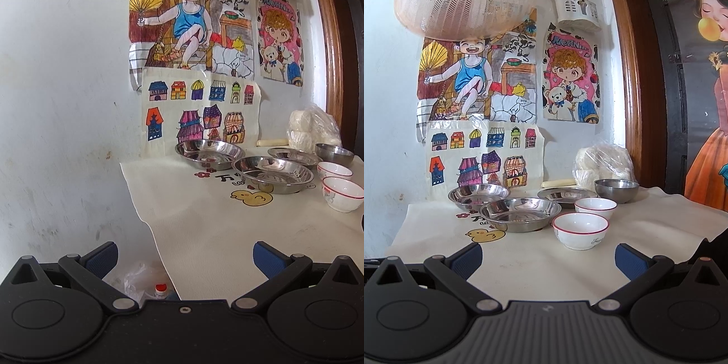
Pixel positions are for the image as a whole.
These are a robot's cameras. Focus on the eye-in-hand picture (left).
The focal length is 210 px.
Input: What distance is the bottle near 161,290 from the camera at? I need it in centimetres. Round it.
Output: Somewhere near 58 cm.
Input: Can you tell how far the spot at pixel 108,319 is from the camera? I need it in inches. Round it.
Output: Somewhere near 2 in.
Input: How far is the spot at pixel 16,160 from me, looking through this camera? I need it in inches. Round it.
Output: That's 15 in.
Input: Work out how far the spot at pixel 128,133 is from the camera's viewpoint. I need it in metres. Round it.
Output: Depth: 0.48 m.
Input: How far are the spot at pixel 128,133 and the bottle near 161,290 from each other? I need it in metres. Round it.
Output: It comes to 0.47 m.
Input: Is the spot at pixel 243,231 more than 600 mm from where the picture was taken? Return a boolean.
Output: false
